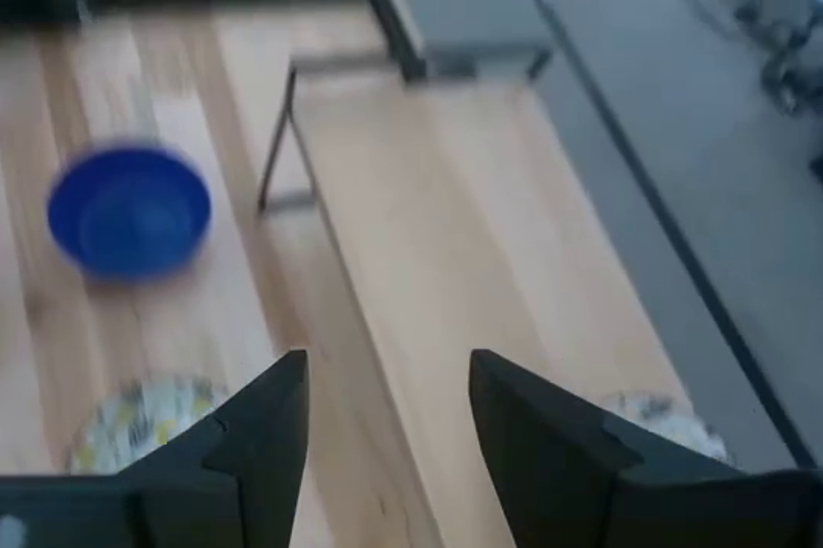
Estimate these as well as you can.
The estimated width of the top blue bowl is 121 millimeters.
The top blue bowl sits 436 millimeters from the camera.
